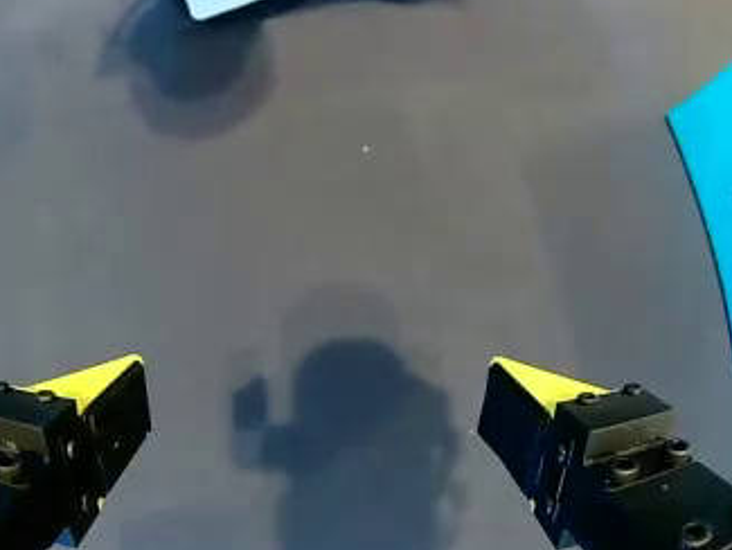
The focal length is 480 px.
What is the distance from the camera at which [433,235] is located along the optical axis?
29.2 centimetres

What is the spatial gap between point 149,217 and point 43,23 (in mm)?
216

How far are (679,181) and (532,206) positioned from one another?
0.446 feet

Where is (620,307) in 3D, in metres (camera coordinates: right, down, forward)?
(0.175, 0.029, 0.294)

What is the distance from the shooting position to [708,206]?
0.962 feet

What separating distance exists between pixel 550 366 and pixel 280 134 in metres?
0.23

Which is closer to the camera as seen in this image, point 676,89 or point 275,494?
point 275,494

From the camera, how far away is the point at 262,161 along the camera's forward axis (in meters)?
0.29

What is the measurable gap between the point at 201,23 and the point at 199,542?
367mm

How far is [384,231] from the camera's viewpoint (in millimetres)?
291

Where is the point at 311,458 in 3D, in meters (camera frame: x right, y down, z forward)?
(-0.030, 0.114, 0.276)

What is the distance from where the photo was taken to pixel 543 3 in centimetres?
31.3

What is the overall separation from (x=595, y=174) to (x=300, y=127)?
0.681 feet

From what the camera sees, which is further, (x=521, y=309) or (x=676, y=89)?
(x=676, y=89)

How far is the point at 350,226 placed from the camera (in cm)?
29.0

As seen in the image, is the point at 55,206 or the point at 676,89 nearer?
the point at 55,206

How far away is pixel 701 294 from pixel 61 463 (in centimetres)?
38.6

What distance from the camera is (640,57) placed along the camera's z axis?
0.31 metres

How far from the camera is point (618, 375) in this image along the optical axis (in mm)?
290

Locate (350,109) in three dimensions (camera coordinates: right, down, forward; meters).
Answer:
(-0.009, -0.108, 0.297)

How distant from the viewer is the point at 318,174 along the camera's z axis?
0.29 metres
